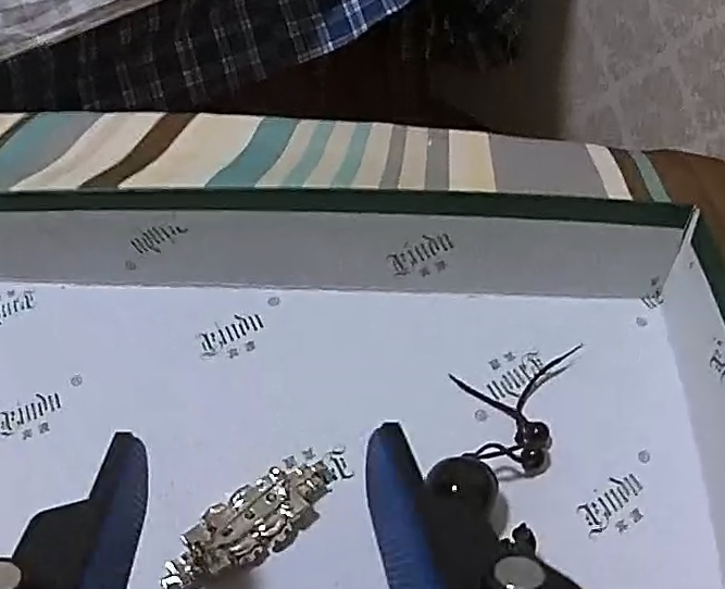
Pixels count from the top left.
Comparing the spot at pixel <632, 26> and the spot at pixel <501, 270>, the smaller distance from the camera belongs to the spot at pixel <501, 270>.
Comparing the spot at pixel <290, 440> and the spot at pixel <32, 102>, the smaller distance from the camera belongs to the spot at pixel <290, 440>.
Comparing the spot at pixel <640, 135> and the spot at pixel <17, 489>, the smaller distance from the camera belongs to the spot at pixel <17, 489>.
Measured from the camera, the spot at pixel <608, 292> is 0.183 metres away.
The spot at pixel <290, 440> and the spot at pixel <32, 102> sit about 0.447 metres from each other.
